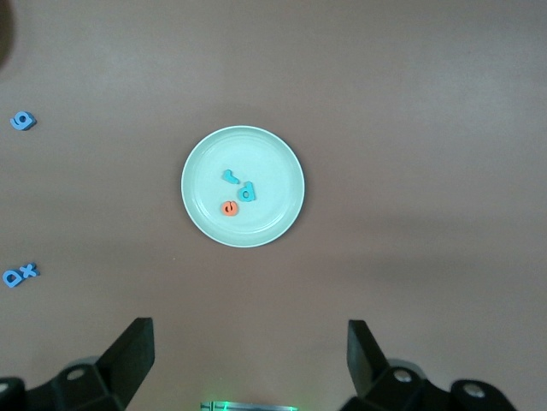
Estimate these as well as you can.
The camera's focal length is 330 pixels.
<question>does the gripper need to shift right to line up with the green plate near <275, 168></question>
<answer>Yes</answer>
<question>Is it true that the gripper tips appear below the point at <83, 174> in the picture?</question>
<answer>Yes</answer>
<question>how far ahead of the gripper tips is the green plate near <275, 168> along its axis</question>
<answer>Approximately 392 mm</answer>
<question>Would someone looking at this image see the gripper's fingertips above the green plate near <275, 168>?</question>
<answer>No</answer>
